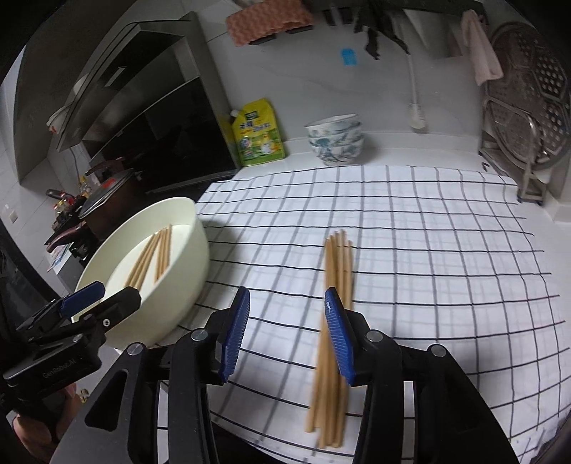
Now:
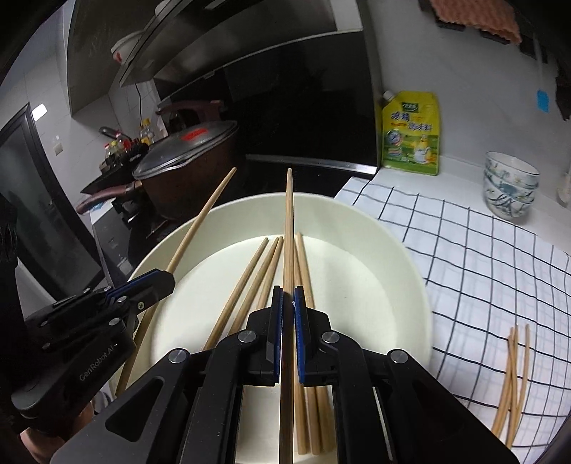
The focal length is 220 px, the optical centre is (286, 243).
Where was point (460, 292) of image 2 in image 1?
[271, 226]
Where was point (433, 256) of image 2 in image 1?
[254, 211]
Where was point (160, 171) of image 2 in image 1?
[93, 209]
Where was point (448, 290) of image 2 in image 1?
[260, 228]
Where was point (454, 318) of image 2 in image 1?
[261, 242]
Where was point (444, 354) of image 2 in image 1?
[250, 265]
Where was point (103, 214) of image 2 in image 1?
[64, 263]
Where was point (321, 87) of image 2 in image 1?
[186, 125]
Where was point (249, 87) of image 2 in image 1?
[146, 137]
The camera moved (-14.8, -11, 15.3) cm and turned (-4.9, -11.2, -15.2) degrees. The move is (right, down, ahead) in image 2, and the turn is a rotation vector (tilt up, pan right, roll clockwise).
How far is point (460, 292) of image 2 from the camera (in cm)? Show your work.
Match in image 1: (271, 226)
Lens distortion: too large to triangulate
Estimated depth ≈ 19.0 cm
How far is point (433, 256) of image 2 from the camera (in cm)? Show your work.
Match in image 1: (254, 211)
Lens distortion: too large to triangulate
Estimated depth ≈ 23.5 cm
